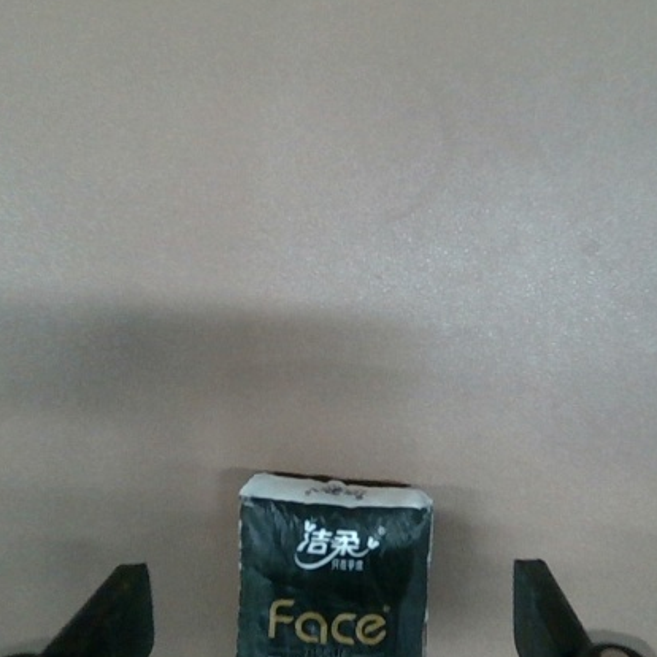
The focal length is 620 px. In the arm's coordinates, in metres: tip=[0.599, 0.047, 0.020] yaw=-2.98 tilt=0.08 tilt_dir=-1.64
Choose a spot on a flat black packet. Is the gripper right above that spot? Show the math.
Flat black packet: at (330, 610)
Where the gripper would land: (332, 573)
Error right in the image ≈ 0.000 m
Error up in the image ≈ -0.009 m
Image right, in the arm's axes = (cos(yaw), sin(yaw)) = (cos(-2.98), sin(-2.98)) = (-0.987, -0.161)
Image up, in the arm's axes = (-sin(yaw), cos(yaw)) = (0.161, -0.987)
Move = error right · image right + error up · image up = 0.000 · (-0.987, -0.161) + (-0.009) · (0.161, -0.987) = (-0.001, 0.009) m
Target = tip + move = (0.599, 0.047) + (-0.001, 0.009) = (0.598, 0.056) m
Length of the move = √((-0.001)² + 0.009²) = 0.009 m
Lined up (within 0.02 m)? 0.009 < 0.02, so yes
